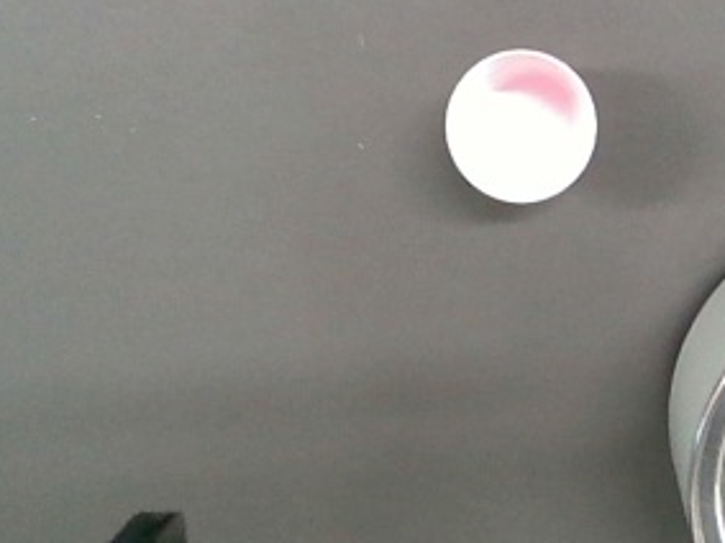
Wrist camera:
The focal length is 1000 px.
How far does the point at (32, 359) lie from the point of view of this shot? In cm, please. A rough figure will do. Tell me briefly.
About 68 centimetres.
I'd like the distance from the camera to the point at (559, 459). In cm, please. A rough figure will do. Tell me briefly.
Roughly 61 centimetres.
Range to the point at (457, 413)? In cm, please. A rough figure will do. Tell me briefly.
About 62 centimetres.
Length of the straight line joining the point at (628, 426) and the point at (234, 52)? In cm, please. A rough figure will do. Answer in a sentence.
I get 33 centimetres.
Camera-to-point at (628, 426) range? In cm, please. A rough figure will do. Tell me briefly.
60 centimetres or so.
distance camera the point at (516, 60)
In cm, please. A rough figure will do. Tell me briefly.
Roughly 49 centimetres.
